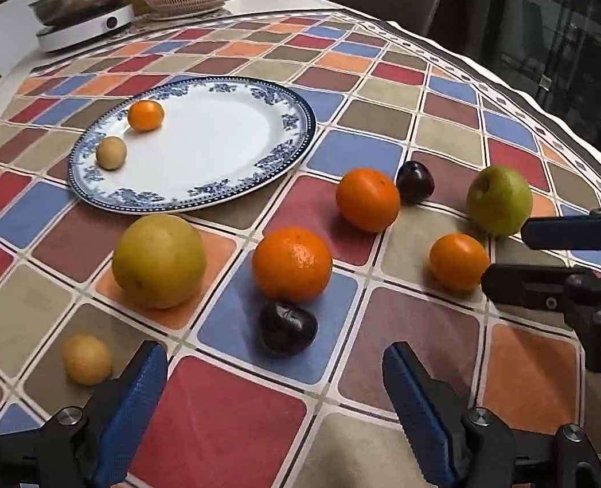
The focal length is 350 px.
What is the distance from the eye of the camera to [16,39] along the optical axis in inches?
45.63

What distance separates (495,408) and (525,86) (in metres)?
1.50

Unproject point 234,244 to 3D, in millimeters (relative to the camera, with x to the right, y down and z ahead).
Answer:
(-40, 0, 212)

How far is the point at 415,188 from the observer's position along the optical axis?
0.23 metres

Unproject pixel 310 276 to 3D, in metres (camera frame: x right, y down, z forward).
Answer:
(0.005, 0.016, 0.166)

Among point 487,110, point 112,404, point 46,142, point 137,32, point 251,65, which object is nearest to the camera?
point 112,404

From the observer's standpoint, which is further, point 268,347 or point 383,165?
point 383,165

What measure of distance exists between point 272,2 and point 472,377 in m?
0.97

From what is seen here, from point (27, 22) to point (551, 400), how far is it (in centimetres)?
222.0

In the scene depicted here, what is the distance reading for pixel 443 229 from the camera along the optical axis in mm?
228

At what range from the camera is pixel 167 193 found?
0.23 m

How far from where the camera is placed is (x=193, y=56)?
449 mm

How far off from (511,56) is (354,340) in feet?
5.08

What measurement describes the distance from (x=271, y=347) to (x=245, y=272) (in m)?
0.06

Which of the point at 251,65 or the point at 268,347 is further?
the point at 251,65

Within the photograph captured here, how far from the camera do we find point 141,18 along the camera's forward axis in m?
0.72

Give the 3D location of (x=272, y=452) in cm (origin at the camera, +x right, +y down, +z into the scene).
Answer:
(-1.1, 9.1, 13.5)

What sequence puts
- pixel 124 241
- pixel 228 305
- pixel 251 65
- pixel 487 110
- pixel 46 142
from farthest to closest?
pixel 251 65 > pixel 487 110 > pixel 46 142 > pixel 228 305 > pixel 124 241

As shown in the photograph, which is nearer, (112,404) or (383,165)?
(112,404)

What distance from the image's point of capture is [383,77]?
15.91 inches

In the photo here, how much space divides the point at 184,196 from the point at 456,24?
1.78 metres

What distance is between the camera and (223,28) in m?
0.56

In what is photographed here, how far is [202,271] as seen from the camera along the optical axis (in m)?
0.17
